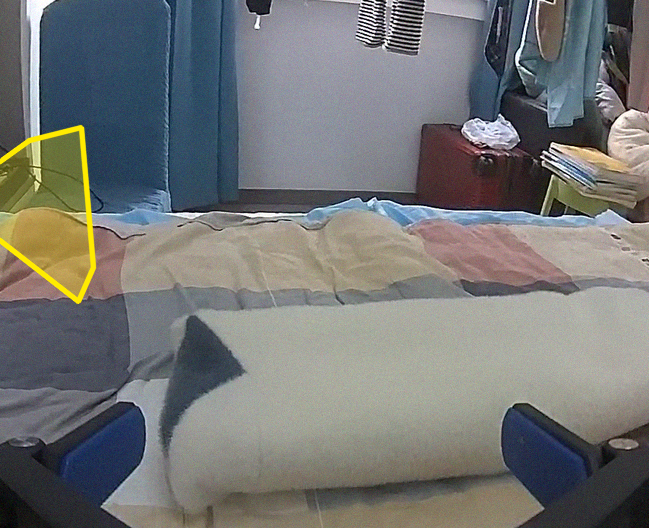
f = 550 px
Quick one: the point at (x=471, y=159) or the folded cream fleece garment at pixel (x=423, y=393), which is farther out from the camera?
The point at (x=471, y=159).

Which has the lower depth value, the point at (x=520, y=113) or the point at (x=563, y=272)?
The point at (x=563, y=272).

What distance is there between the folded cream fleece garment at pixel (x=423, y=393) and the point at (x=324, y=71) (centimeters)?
214.9 centimetres.

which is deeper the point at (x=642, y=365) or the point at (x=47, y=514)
The point at (x=642, y=365).

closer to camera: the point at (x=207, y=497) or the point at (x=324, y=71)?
The point at (x=207, y=497).

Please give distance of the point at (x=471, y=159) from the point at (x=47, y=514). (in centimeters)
211.0 centimetres.

